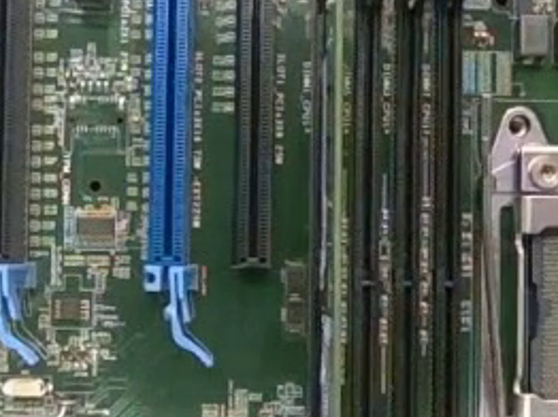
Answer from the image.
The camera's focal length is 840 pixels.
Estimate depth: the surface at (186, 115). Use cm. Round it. 21 cm
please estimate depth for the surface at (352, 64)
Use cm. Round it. 21 cm
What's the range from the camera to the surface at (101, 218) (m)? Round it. 0.21 m
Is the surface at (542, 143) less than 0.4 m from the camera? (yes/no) Yes
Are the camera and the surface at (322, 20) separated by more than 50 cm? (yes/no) No
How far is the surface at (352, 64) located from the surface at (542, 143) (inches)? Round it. 2 in
